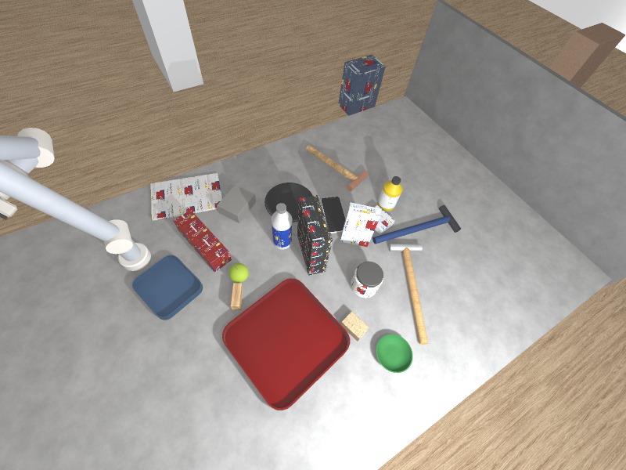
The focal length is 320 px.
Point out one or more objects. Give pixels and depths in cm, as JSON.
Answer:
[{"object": "bottle", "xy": [282, 227], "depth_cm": 96.4}, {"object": "jar", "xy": [367, 279], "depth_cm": 93.8}, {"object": "hammer", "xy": [412, 286], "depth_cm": 101.5}, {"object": "book", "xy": [185, 196], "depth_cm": 116.0}]

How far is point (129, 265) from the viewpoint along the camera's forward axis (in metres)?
0.977

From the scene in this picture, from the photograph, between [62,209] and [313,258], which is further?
[313,258]

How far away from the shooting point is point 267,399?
83.8cm

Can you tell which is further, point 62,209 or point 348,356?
point 348,356

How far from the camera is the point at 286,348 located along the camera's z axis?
0.909 meters

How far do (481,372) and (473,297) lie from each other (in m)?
0.232

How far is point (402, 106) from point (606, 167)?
84.1 centimetres

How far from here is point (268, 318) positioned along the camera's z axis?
951 millimetres

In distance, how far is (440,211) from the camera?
119.8cm

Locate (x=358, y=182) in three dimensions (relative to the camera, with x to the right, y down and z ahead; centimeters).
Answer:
(17.9, -20.4, 123.7)

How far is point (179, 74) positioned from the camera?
8.108 ft

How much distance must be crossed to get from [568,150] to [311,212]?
90.2cm

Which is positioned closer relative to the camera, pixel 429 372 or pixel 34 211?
pixel 429 372

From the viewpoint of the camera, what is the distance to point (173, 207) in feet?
3.713

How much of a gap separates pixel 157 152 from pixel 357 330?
195.9 cm

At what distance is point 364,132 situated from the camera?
1.422 meters

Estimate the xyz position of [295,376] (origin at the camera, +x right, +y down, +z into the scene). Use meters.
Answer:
(-0.049, 0.391, 0.872)
